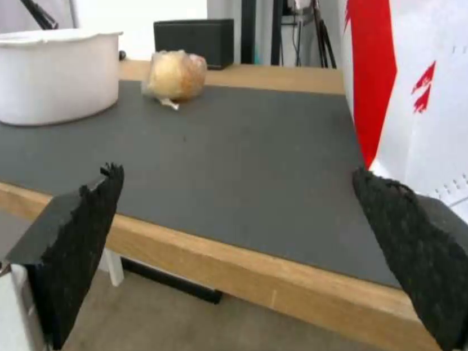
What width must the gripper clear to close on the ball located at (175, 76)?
My estimate is 97 millimetres.
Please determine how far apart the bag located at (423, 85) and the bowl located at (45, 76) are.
I get 420 millimetres.
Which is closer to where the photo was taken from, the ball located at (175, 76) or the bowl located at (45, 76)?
The bowl is nearer.
